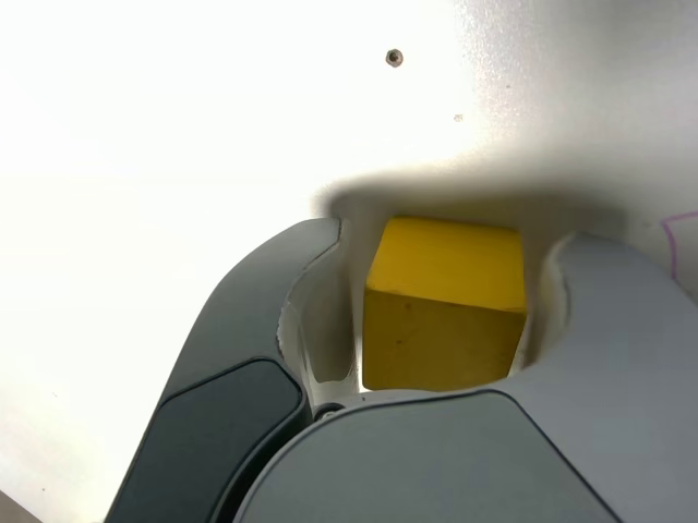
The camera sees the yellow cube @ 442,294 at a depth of 4.2 inches.
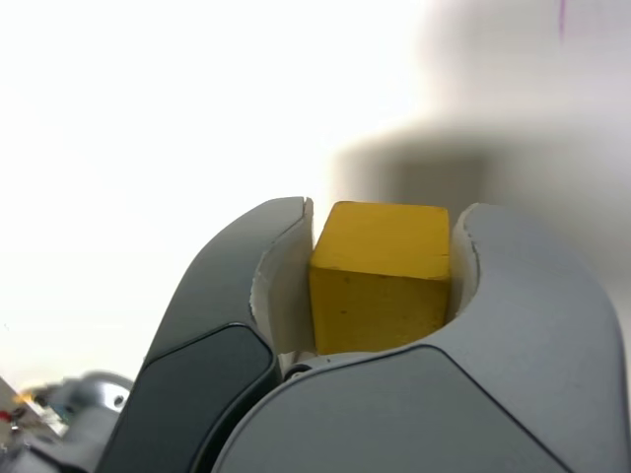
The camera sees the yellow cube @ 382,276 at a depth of 4.1 inches.
